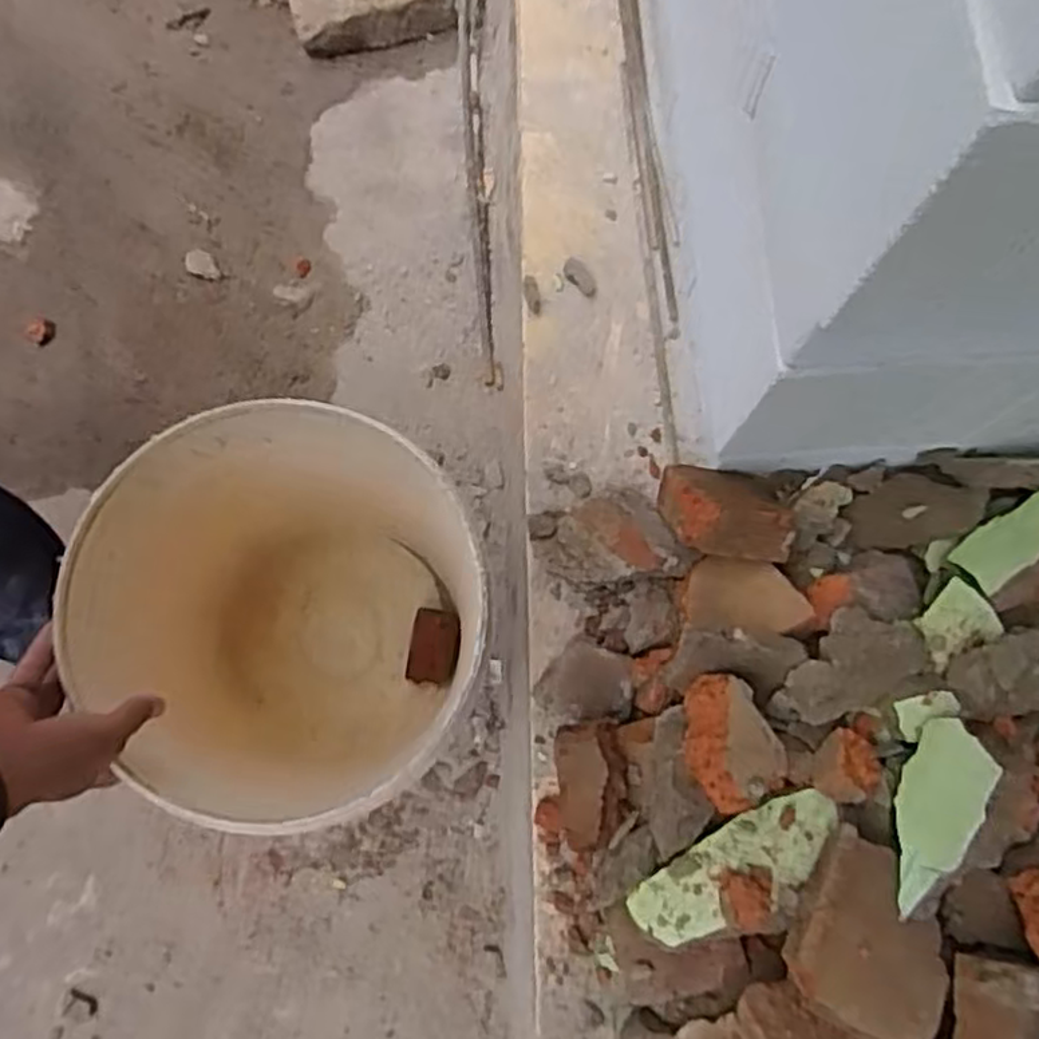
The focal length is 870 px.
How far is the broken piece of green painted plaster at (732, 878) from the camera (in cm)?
70.3
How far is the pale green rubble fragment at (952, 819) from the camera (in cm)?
66.1
